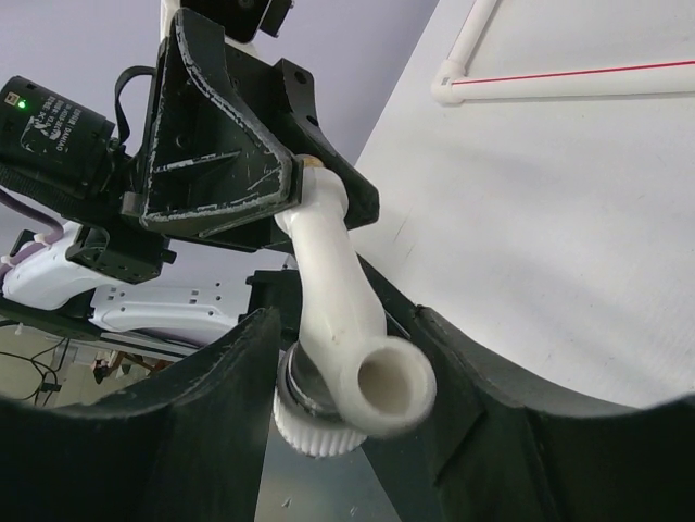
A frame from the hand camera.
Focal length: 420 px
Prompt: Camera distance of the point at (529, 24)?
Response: 46.9 centimeters

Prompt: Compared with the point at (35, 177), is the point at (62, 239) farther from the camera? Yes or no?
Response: yes

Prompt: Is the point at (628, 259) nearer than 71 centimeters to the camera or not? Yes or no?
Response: yes

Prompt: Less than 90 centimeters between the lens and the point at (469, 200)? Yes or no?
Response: yes

